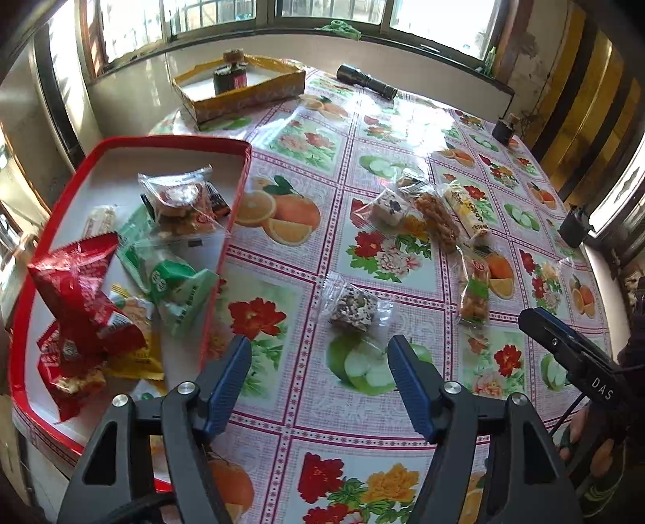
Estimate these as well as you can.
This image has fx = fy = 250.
How far off is the yellow box located at column 243, row 92 from whoever took this picture, in centimetres? Round it. Tell me briefly.
About 27 centimeters from the camera.
How far off is the round red label located at column 177, row 198 from whoever took this picture, in centimetres? Round it. Tell me briefly.
About 14 centimeters from the camera.
How far off is the black flashlight located at column 365, row 81 from whoever took this picture, in centimetres? Round it. Tell me briefly.
About 45 centimeters from the camera.
